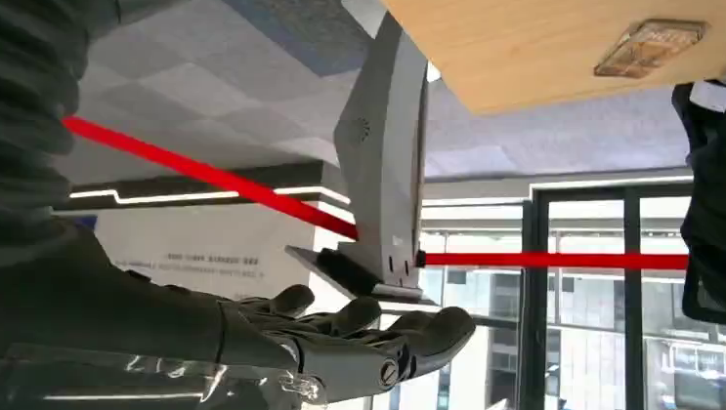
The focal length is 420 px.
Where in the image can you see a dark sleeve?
[723,204]

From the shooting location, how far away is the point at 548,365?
134.89 inches

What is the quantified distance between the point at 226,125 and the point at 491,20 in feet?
9.49

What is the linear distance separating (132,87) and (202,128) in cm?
65.9

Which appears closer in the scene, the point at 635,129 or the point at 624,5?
the point at 624,5

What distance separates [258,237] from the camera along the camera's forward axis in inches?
154.06

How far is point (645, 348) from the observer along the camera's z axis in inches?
123.32

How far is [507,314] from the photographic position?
3.76m

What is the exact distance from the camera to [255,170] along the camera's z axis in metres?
4.14

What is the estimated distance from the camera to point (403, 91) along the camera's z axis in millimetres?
1430

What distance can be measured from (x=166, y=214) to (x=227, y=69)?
3.20 m

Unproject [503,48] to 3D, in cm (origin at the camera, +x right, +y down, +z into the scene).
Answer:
(15.2, -17.0, 46.3)

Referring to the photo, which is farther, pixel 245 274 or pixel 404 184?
pixel 245 274

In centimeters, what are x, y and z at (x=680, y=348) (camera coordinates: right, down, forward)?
(229.7, 103.8, 303.4)

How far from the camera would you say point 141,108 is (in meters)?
2.94

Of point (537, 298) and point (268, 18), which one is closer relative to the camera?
point (268, 18)

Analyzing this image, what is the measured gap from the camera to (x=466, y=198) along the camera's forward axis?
3.76m

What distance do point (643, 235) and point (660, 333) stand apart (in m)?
0.76
